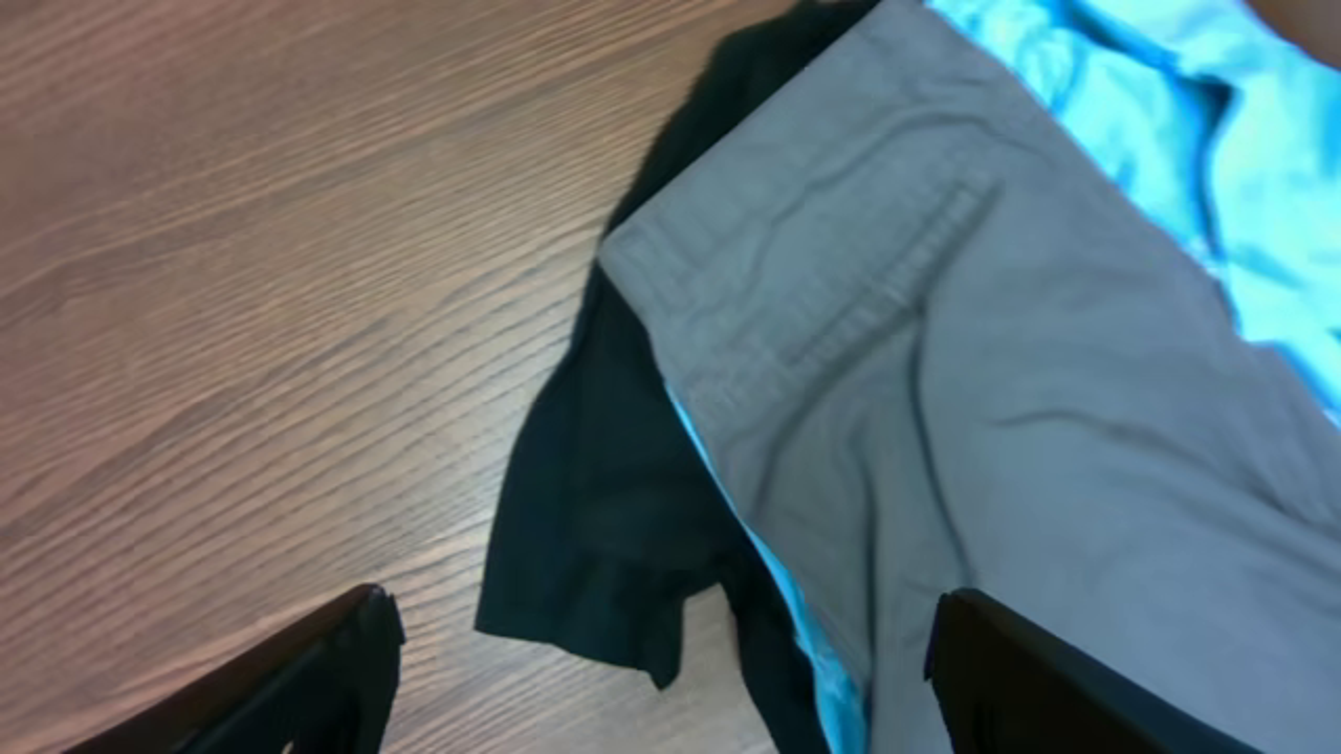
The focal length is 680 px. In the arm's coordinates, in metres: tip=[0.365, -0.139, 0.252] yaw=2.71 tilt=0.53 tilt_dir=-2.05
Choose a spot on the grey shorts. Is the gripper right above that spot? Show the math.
Grey shorts: at (1006, 378)
Going straight down, the gripper lands at: (652, 495)
Offset right in the picture ≈ 0.167 m
Offset up in the picture ≈ 0.057 m
Picture right, in the arm's axes = (cos(yaw), sin(yaw)) = (cos(2.71), sin(2.71)) = (-0.908, 0.418)
Picture up, in the arm's axes = (-sin(yaw), cos(yaw)) = (-0.418, -0.908)
Move = offset right · picture right + offset up · picture up = 0.167 · (-0.908, 0.418) + 0.057 · (-0.418, -0.908) = (-0.175, 0.018) m
Target = tip + move = (0.365, -0.139) + (-0.175, 0.018) = (0.190, -0.121) m
Length of the move = √((-0.175)² + 0.018²) = 0.176 m
Lined up (within 0.02 m)? 0.176 ≥ 0.02, so no
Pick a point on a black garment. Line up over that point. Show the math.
Black garment: at (610, 503)
Going straight down, the gripper lands at: (652, 495)
Offset right in the picture ≈ -0.020 m
Offset up in the picture ≈ -0.004 m
Picture right, in the arm's axes = (cos(yaw), sin(yaw)) = (cos(2.71), sin(2.71)) = (-0.908, 0.418)
Picture up, in the arm's axes = (-sin(yaw), cos(yaw)) = (-0.418, -0.908)
Move = offset right · picture right + offset up · picture up = -0.020 · (-0.908, 0.418) + (-0.004) · (-0.418, -0.908) = (0.020, -0.005) m
Target = tip + move = (0.365, -0.139) + (0.020, -0.005) = (0.385, -0.144) m
Length of the move = √(0.020² + (-0.005)²) = 0.021 m
Lined up before the move (within 0.02 m)? 0.021 ≥ 0.02, so no
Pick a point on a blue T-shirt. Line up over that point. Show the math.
Blue T-shirt: at (1132, 105)
Going straight down, the gripper lands at: (652, 495)
Offset right in the picture ≈ 0.238 m
Offset up in the picture ≈ 0.195 m
Picture right, in the arm's axes = (cos(yaw), sin(yaw)) = (cos(2.71), sin(2.71)) = (-0.908, 0.418)
Picture up, in the arm's axes = (-sin(yaw), cos(yaw)) = (-0.418, -0.908)
Move = offset right · picture right + offset up · picture up = 0.238 · (-0.908, 0.418) + 0.195 · (-0.418, -0.908) = (-0.298, -0.078) m
Target = tip + move = (0.365, -0.139) + (-0.298, -0.078) = (0.067, -0.217) m
Length of the move = √((-0.298)² + (-0.078)²) = 0.308 m
Lined up before the move (within 0.02 m)? 0.308 ≥ 0.02, so no
